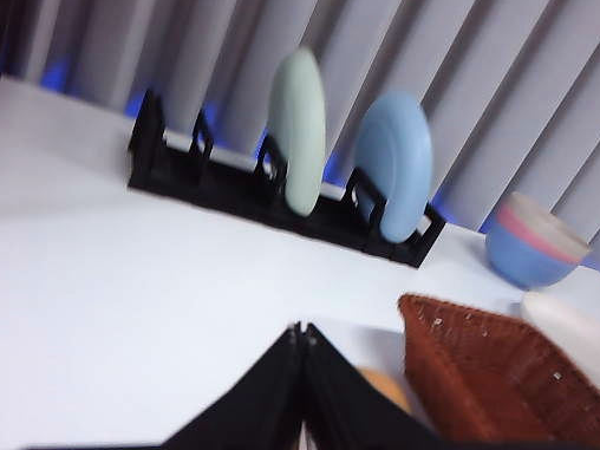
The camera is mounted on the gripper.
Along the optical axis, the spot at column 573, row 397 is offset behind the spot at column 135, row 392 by 14 centimeters.
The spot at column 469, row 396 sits 39 centimeters from the camera.
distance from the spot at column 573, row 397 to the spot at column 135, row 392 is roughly 39 centimeters
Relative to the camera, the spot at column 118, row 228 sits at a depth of 50 centimeters.
